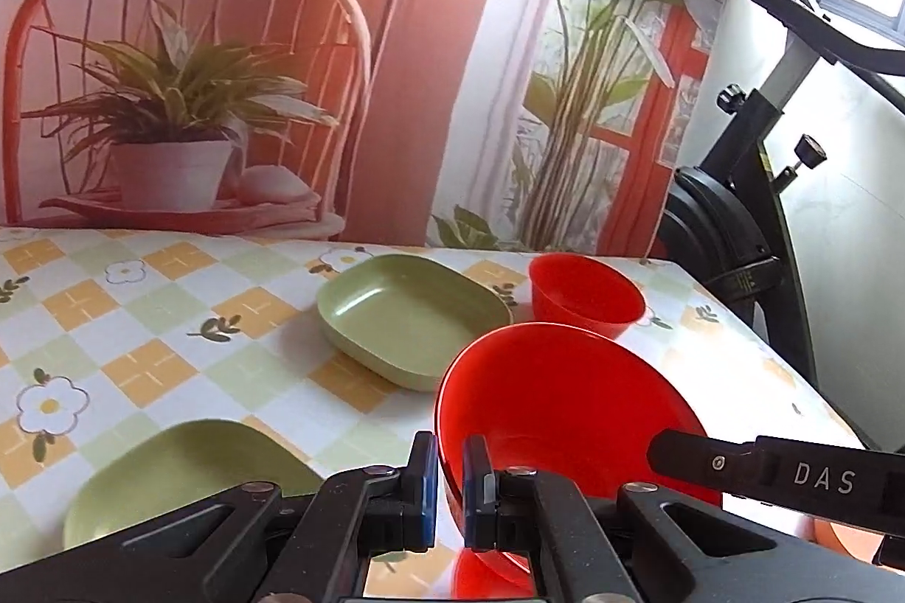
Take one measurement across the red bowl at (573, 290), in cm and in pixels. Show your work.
Actual size ~ 11.2 cm
Edge pixels: (531, 280), (645, 309)
Size in pixels = sqrt((645 - 531)**2 + (309 - 280)**2) = 118 px
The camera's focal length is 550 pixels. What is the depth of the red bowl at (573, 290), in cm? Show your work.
Depth = focal length * actual size / size in pixels = 550 * 11.2 / 118 = 52.2 cm
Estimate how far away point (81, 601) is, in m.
0.052
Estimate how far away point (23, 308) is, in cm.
36.8
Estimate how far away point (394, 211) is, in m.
0.695
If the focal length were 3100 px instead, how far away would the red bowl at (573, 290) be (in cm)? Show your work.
Depth = focal length * actual size / size in pixels = 3100 * 11.2 / 118 = 294.2 cm
